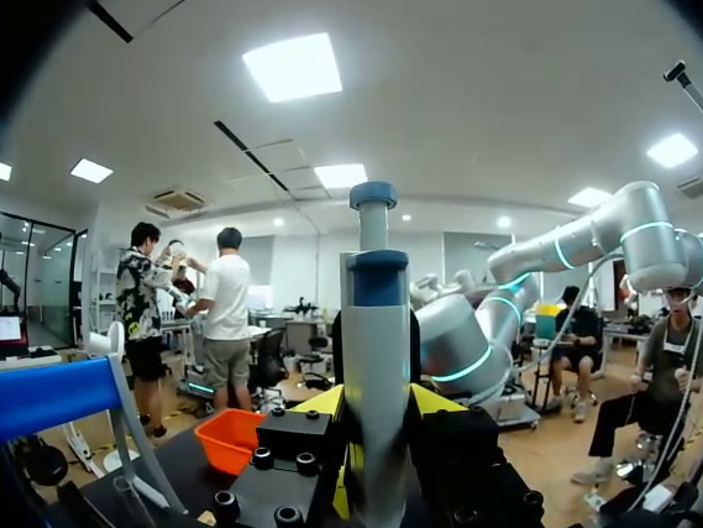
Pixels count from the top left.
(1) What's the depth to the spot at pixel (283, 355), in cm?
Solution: Roughly 386.3 centimetres
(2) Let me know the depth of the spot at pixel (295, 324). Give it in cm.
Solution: Roughly 410.1 centimetres
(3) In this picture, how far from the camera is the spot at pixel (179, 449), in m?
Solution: Roughly 0.393 metres
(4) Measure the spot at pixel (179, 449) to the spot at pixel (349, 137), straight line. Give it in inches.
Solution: Roughly 103.4 inches
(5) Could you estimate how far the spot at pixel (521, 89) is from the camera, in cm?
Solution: Roughly 134.1 centimetres
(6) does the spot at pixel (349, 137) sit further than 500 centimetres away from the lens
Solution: No
